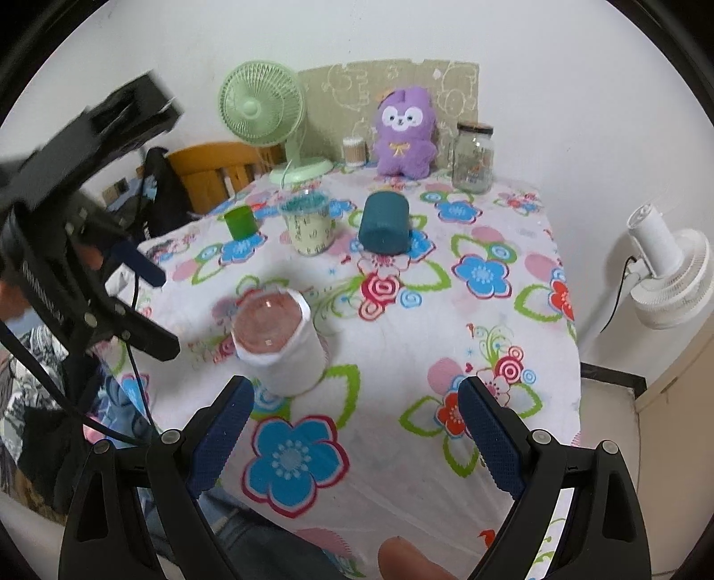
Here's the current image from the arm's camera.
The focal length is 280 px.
From the purple plush at (x=404, y=131), how far is the flowered tablecloth at (x=400, y=339), in cm? Just the number. 46.8
what is distance of the lidded printed cup at (x=311, y=226) to the camera
In cm, please. Just the number. 34.8
Which one is closer to the lens, the purple plush at (x=404, y=131) or the teal cup at (x=385, y=223), in this image? teal cup
Need to know if the green fan at (x=263, y=112) is further from the camera than the flowered tablecloth at (x=400, y=339). Answer yes or no. Yes.
Give me the range from the camera to the spot at pixel (x=255, y=413). In cm, please. Just the number. 22.5
Looking at this photo, what's the depth of the small green cup at (x=240, y=223), in cm? Just the number. 42.6
How far is the small green cup at (x=240, y=223) from the green fan at (x=263, y=112), in cm? Just the number. 27.2
